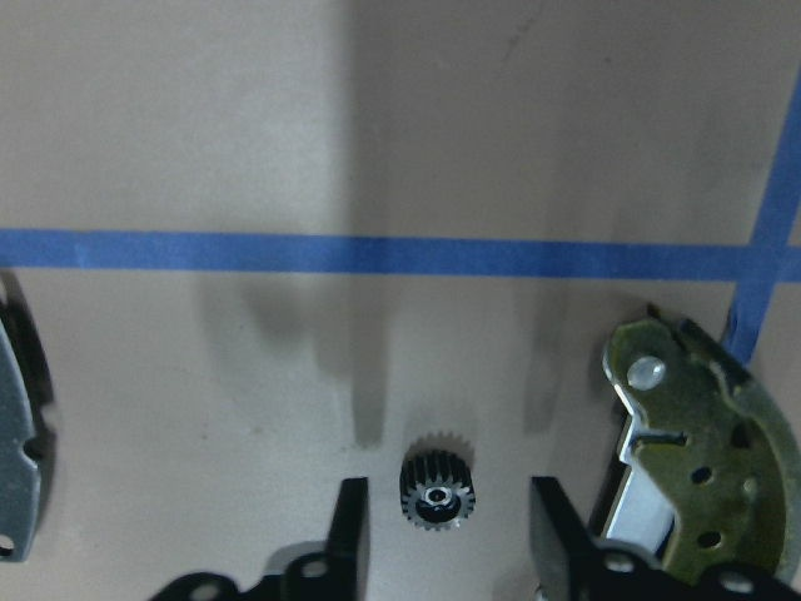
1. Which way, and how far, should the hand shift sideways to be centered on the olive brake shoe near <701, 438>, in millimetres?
Right 66 mm
